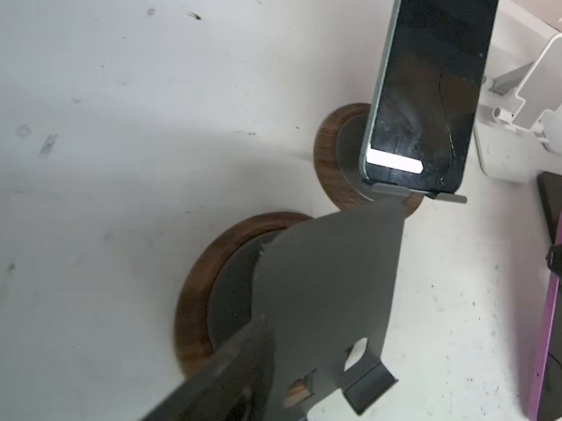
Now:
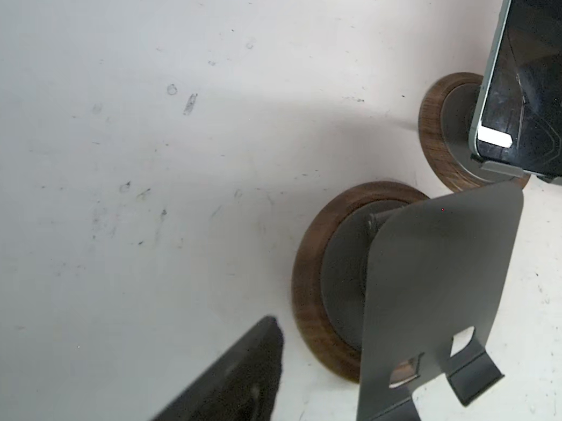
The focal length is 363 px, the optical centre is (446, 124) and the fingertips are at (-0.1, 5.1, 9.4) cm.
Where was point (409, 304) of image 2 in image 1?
[298, 321]
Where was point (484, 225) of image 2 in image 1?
[367, 240]
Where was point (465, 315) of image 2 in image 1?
[355, 327]
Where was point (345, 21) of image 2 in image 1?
[234, 56]
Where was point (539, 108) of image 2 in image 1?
[422, 134]
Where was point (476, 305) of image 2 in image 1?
[367, 317]
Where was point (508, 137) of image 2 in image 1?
[395, 161]
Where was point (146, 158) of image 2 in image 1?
out of view
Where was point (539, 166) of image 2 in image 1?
[424, 185]
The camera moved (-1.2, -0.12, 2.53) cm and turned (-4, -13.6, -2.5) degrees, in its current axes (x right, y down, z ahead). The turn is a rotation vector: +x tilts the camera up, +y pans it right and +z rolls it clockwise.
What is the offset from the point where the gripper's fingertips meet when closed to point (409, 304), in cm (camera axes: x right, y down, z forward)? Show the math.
In image 1: (298, 321)
Lens distortion: small
Corrected for the turn = (298, 321) rotated by (4, 13.6, 2.5) degrees = (387, 274)
Disparity in y = 274 − 304 = -30 px
Pixels from centre = 274 − 124 = 150 px
Depth = (focal length × move down − pixels from centre × move ahead) / disparity = (363 × (-0.12) − 150 × 2.53) / (-30) = (-43.56 − 379.5) / (-30) = -423.06 / (-30) = 14.1 cm
Right of the camera ≈ -1.5 cm
Down from the camera ≈ 6.5 cm
From the fingertips = (right, down, depth) − fingertips = (-1.5, 6.5, 14.1) − (-0.1, 5.1, 9.4) = (-1.4, 1.4, 4.7) cm
Between the fingers? no
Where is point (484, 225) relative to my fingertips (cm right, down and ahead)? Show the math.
In image 1: (367, 240)
Lens distortion: small
Corrected for the turn = (367, 240) rotated by (4, 13.6, 2.5) degrees = (451, 209)
Disparity in x = 451 − 484 = -33 px
Pixels from centre = 451 − 446 = 5 px
Depth = (focal length × move right − pixels from centre × move ahead) / disparity = (363 × (-1.2) − 5 × 2.53) / (-33) = (-435.6 − 12.65) / (-33) = -448.25 / (-33) = 13.6 cm
Right of the camera ≈ 1.4 cm
Down from the camera ≈ 3.5 cm
From the fingertips = (right, down, depth) − fingertips = (1.4, 3.5, 13.6) − (-0.1, 5.1, 9.4) = (1.5, -1.6, 4.2) cm
Between the fingers? no
